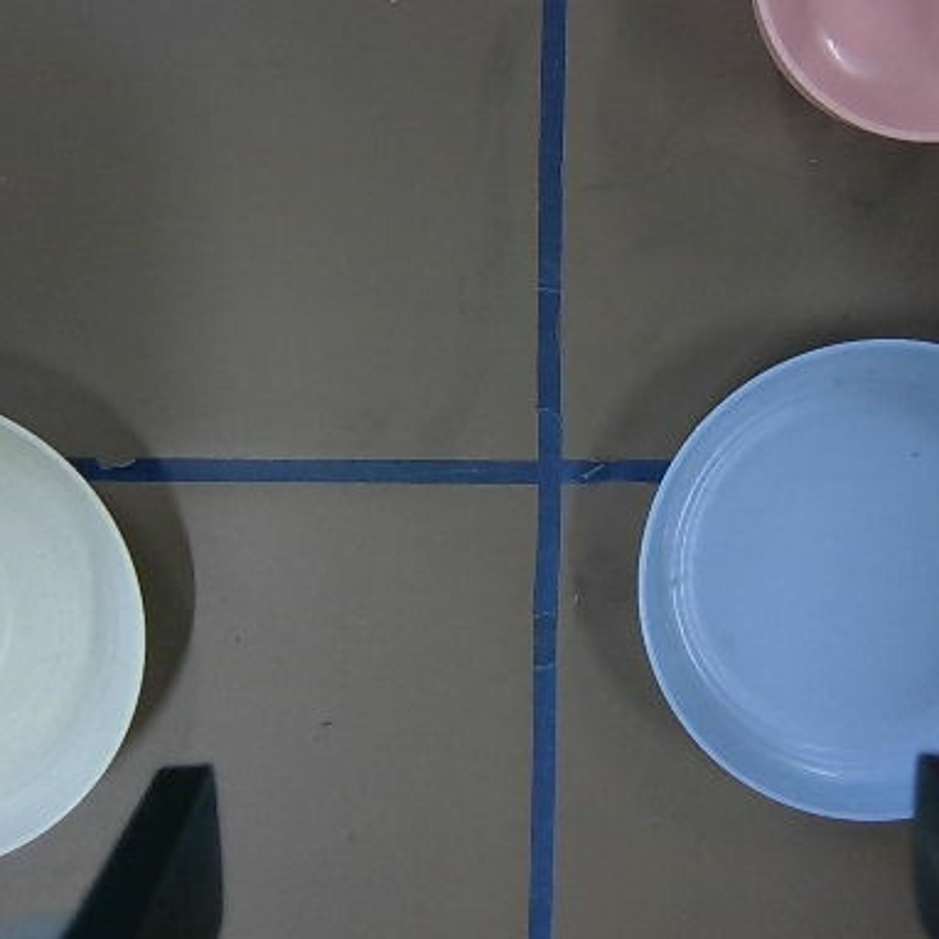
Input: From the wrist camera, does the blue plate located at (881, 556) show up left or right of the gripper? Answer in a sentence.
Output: Relative to the end effector, the blue plate located at (881, 556) falls on the right.
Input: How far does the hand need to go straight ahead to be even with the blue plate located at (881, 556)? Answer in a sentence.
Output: In the pointing direction, the distance still to close between the jaws and the blue plate located at (881, 556) is 32.2 cm.
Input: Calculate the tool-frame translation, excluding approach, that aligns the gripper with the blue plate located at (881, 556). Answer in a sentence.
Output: To line the gripper up with the blue plate located at (881, 556) in its own frame, it should move 15.8 cm right and 5.2 cm down.
